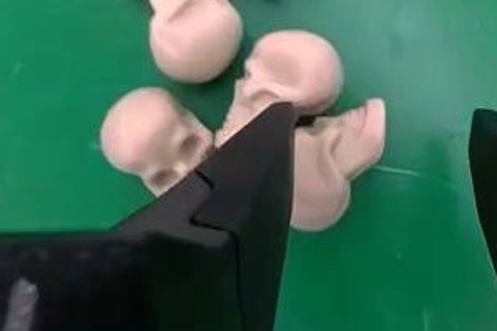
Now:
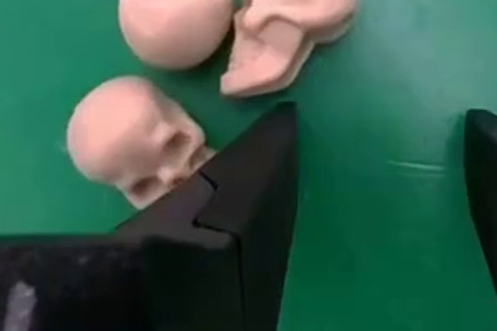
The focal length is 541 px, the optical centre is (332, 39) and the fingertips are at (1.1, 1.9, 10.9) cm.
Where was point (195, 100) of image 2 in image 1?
[206, 109]
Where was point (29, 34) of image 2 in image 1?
[71, 49]
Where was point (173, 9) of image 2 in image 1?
[193, 33]
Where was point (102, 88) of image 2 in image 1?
[130, 96]
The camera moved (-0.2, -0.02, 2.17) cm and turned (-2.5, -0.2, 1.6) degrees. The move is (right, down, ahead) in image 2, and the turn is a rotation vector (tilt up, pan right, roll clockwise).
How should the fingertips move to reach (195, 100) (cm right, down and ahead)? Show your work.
Match in image 1: (206, 109)
Lens distortion: small
Corrected for the turn = (206, 109) rotated by (2.5, 0.2, -1.6) degrees = (210, 89)
Disparity in x = 210 - 195 = 15 px
Pixels from centre = 210 - 332 = -122 px
Depth = (focal length × move right - pixels from centre × move ahead) / disparity = (541 × (-0.2) - (-122) × 2.17) / 15 = (-108.2 - (-264.74)) / 15 = 156.54 / 15 = 10.4 cm
Right of the camera = (x - centre x) × depth / focal length = (195 - 332) × 10.4 / 541 = -2.6 cm
Down from the camera = (y - centre y) × depth / focal length = (100 - 39) × 10.4 / 541 = 1.2 cm
From the fingertips = (right, down, depth) - fingertips = (-2.6, 1.2, 10.4) - (1.1, 1.9, 10.9) = (-3.7, -0.7, -0.5) cm
Between the fingers? maybe
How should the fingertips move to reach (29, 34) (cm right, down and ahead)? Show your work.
Match in image 1: (71, 49)
Lens distortion: small
Corrected for the turn = (71, 49) rotated by (2.5, 0.2, -1.6) degrees = (73, 33)
Disparity in x = 73 - 29 = 44 px
Pixels from centre = 73 - 332 = -259 px
Depth = (focal length × move right - pixels from centre × move ahead) / disparity = (541 × (-0.2) - (-259) × 2.17) / 44 = (-108.2 - (-562.03)) / 44 = 453.83 / 44 = 10.3 cm
Right of the camera = (x - centre x) × depth / focal length = (29 - 332) × 10.3 / 541 = -5.8 cm
Down from the camera = (y - centre y) × depth / focal length = (34 - 39) × 10.3 / 541 = -0.1 cm
From the fingertips = (right, down, depth) - fingertips = (-5.8, -0.1, 10.3) - (1.1, 1.9, 10.9) = (-6.9, -2.0, -0.6) cm
Between the fingers? no
